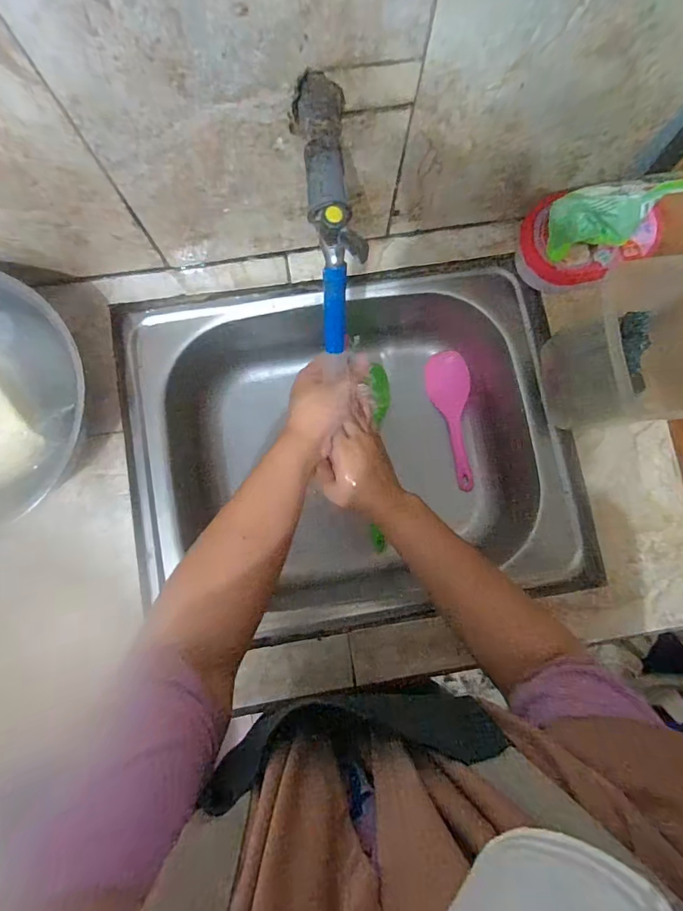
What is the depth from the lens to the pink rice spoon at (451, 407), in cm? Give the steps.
Edge pixels: (457, 351), (460, 490)
Actual size across the view ≈ 19.9 cm
Size in the image = √((460 − 457)² + (490 − 351)²) = 139 px
Focal length ≈ 440 px
Depth = focal length × actual size ÷ size in the image = 440 × 19.9 ÷ 139 = 63.0 cm
